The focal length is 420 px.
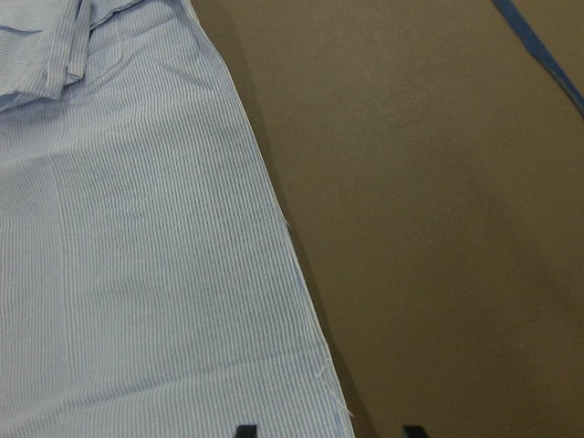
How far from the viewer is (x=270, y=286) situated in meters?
0.245

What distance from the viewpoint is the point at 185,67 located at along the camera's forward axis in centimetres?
31.8

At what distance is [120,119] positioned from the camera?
1.035 ft

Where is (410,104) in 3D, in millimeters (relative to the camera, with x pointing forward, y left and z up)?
(262, -72, 70)

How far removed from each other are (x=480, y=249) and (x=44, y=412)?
0.887 feet

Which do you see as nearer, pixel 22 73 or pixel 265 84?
pixel 265 84

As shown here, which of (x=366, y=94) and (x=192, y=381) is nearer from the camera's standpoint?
(x=192, y=381)

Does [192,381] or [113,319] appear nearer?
[192,381]

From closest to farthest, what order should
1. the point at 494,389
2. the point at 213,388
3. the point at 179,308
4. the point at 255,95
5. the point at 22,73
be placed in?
the point at 494,389 < the point at 213,388 < the point at 179,308 < the point at 255,95 < the point at 22,73

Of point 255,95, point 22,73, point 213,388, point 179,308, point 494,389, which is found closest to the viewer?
point 494,389

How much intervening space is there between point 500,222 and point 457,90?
8.6 cm

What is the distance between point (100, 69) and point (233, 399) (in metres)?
0.274

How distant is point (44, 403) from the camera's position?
0.256m

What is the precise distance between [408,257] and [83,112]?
268mm

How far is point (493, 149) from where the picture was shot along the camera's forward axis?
239 mm

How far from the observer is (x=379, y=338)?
22.2cm

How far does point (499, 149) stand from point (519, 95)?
0.037 meters

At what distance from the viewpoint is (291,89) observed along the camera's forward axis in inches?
11.35

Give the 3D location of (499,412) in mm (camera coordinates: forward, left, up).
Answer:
(197, -97, -92)

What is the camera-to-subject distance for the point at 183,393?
23.7 centimetres

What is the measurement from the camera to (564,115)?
0.235 metres

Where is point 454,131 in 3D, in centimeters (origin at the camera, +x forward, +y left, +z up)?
(24.8, -9.5, 5.0)

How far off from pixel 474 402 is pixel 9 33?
18.52 inches
